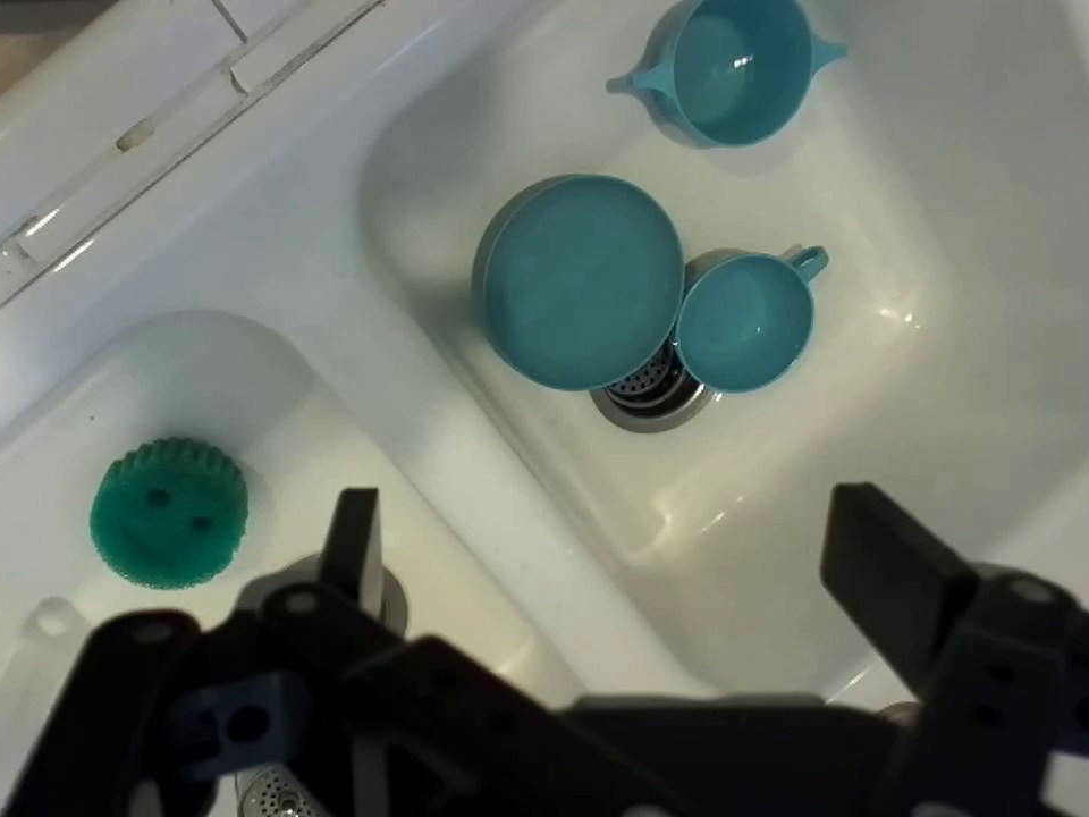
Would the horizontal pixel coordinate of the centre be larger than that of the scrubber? yes
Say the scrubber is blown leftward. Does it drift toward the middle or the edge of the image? the edge
